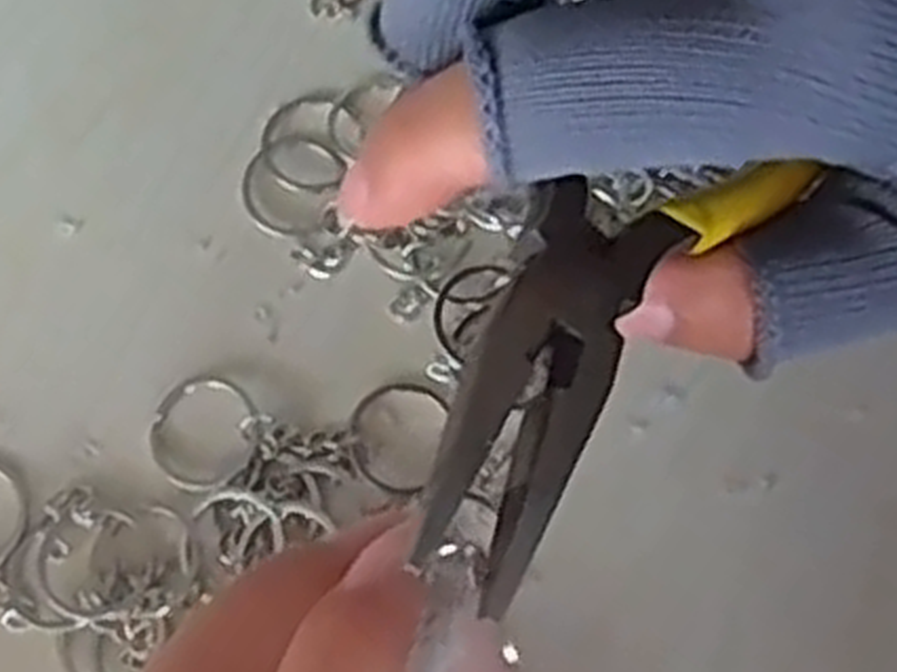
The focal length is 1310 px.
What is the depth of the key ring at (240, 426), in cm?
28.6
